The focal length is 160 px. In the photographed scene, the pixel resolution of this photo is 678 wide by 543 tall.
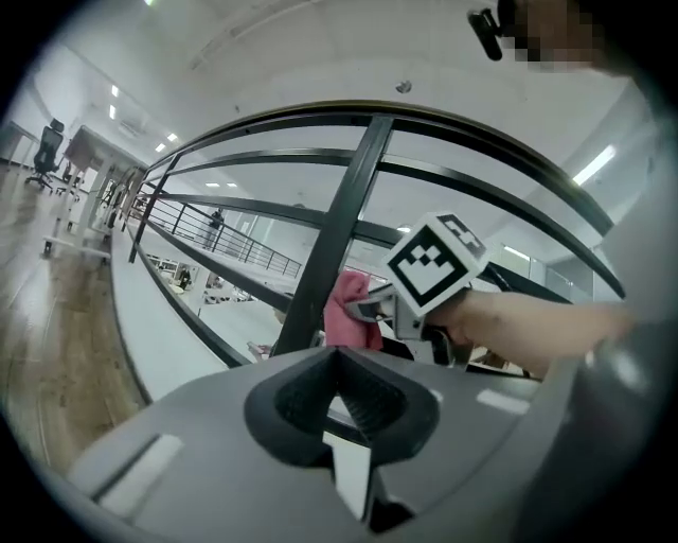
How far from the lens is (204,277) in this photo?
11.248 feet

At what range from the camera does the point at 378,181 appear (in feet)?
11.65

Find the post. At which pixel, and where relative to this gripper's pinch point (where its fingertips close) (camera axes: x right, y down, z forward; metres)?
[336,228], offset (-0.007, -0.123, 0.147)

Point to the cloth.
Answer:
(343,330)

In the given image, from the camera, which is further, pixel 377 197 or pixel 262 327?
pixel 377 197

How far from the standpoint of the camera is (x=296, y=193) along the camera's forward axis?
4.69 meters

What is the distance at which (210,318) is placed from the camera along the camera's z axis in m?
1.99

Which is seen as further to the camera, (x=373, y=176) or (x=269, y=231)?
(x=269, y=231)

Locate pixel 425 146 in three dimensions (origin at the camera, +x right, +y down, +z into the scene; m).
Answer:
(1.631, -2.268, 2.262)

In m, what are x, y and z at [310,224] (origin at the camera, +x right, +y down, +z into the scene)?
(-0.045, -0.085, 0.281)

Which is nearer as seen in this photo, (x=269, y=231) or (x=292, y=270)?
(x=269, y=231)

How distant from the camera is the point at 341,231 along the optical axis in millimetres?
254

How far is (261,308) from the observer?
1.82 metres

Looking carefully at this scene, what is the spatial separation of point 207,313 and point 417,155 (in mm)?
4600

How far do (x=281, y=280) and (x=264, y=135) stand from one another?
4.94 m

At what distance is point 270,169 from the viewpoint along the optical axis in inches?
146.83

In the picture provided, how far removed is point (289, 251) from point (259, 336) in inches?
214.20

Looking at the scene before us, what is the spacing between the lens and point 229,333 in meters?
1.85

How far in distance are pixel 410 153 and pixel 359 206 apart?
344.0cm
